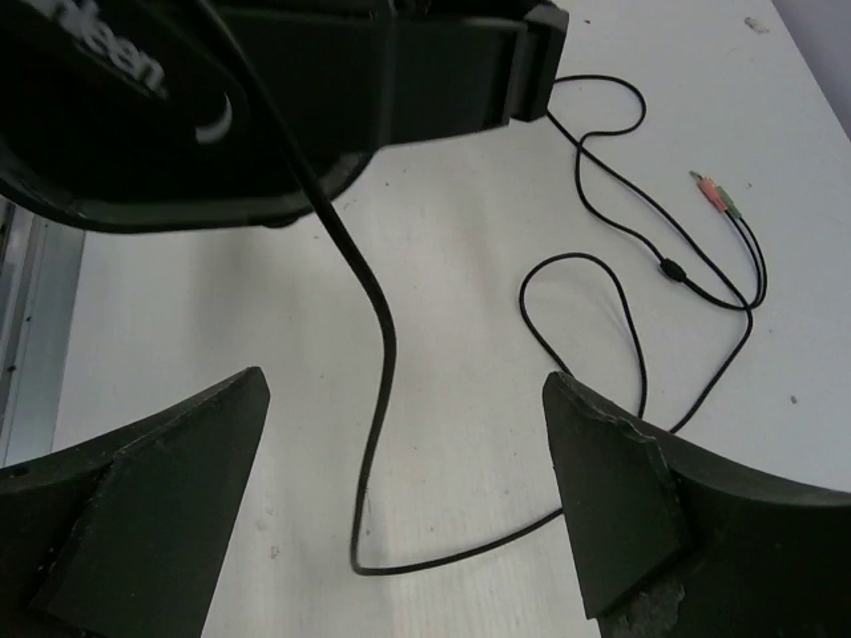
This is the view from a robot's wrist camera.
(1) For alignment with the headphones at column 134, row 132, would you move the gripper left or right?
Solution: Left.
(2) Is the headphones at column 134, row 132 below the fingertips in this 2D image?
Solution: No.
